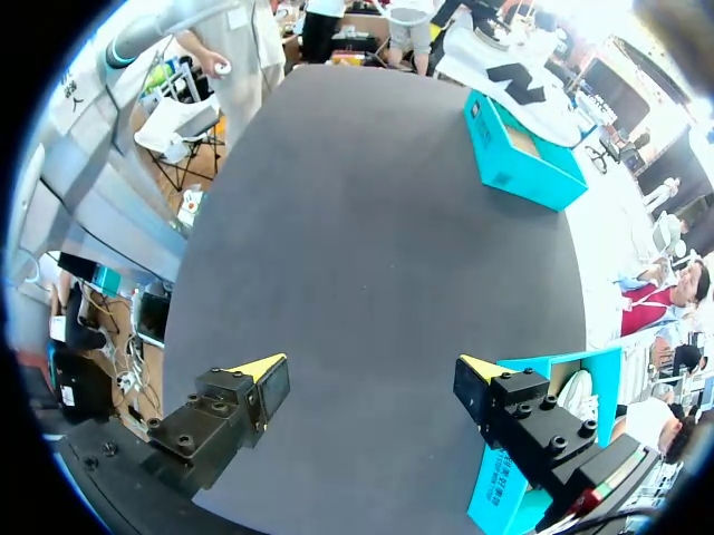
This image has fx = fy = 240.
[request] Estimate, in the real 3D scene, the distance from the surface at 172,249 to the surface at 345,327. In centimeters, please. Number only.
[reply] 69.6
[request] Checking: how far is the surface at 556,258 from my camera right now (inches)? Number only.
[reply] 18.5
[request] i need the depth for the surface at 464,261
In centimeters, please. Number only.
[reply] 43.3
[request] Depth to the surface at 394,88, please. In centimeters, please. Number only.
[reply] 61.6
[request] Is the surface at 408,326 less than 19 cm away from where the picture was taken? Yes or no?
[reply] no
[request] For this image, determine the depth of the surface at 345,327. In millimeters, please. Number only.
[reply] 373
